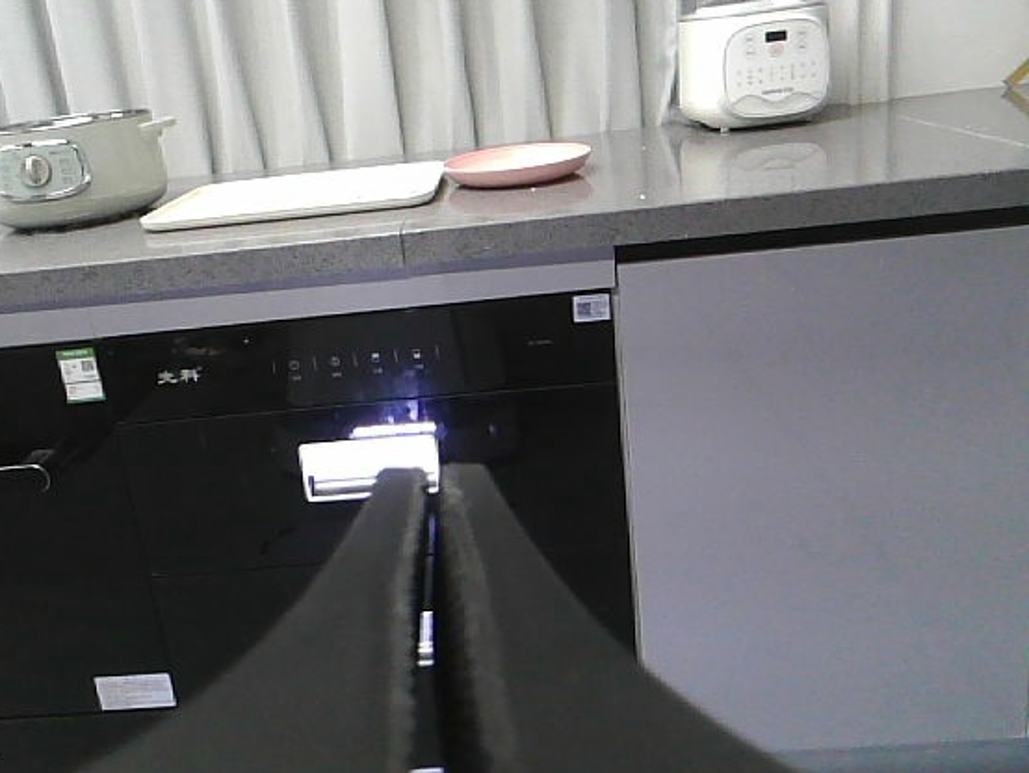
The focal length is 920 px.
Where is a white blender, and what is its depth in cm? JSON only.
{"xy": [755, 52], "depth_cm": 131.8}
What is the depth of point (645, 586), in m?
1.120
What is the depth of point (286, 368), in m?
1.060
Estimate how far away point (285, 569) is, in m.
1.142
